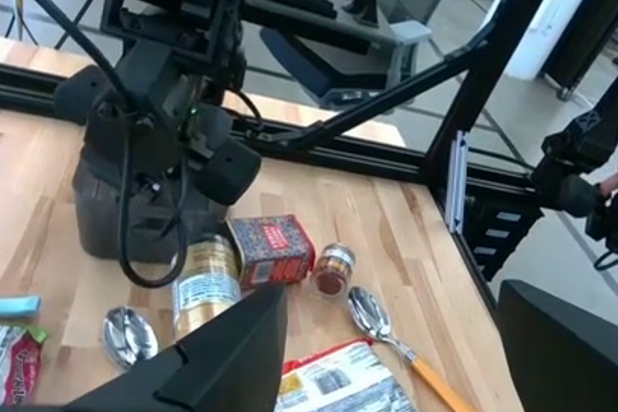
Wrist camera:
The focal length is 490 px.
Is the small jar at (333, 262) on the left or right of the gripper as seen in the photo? left
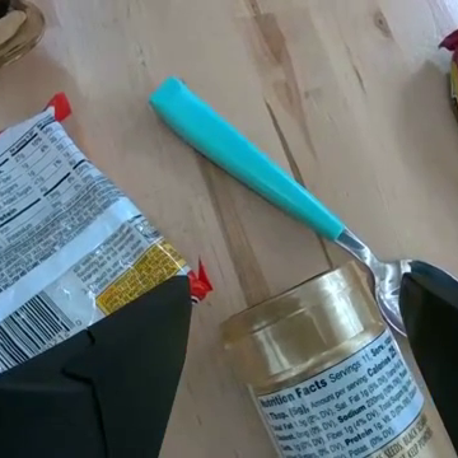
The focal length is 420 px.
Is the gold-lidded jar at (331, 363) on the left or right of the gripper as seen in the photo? right
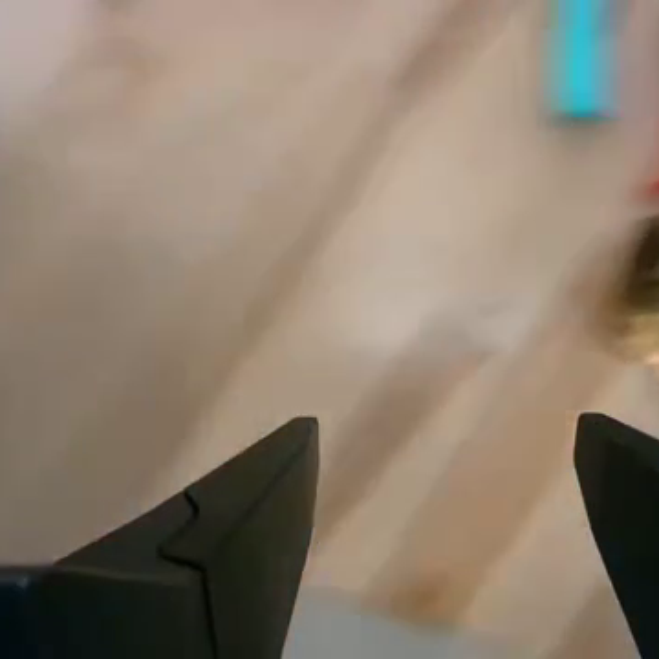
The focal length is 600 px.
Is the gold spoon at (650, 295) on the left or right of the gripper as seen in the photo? right
